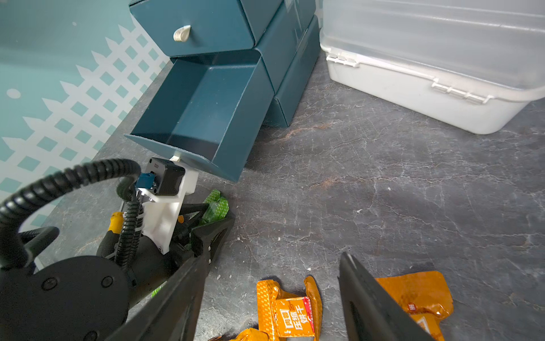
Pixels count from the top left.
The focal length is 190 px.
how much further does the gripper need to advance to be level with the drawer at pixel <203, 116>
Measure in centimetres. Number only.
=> 27.4
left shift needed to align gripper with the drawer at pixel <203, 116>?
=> yep
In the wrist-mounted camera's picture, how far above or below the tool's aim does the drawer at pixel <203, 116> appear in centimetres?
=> up 0.8
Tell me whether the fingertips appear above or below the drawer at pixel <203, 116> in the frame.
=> below
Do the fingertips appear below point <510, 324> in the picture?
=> nope
